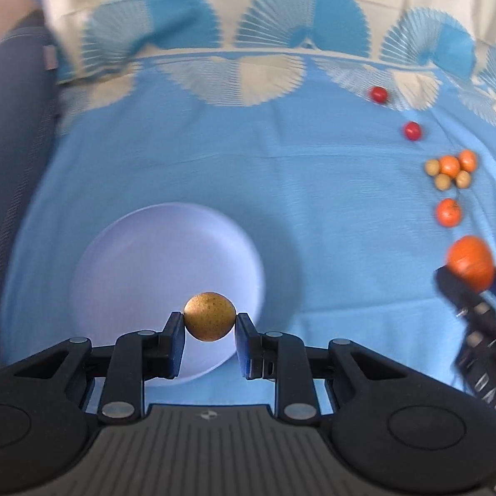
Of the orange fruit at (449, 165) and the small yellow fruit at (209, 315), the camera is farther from the orange fruit.
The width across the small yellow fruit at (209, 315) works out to 2.2 cm.
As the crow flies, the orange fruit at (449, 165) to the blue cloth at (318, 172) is 22.0 cm.
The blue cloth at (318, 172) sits 38.9 cm from the camera.
